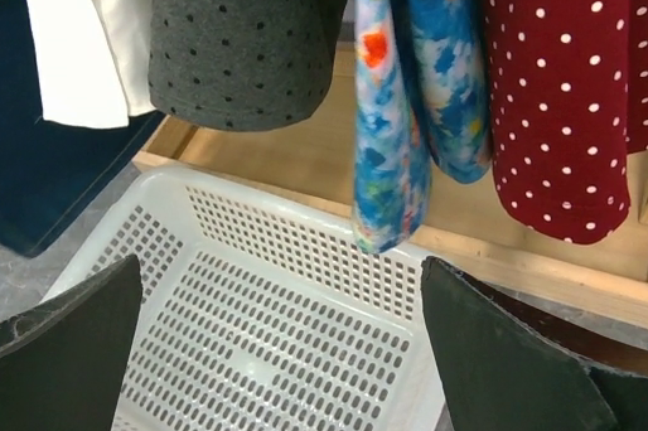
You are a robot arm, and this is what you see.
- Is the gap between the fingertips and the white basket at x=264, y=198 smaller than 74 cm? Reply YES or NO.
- YES
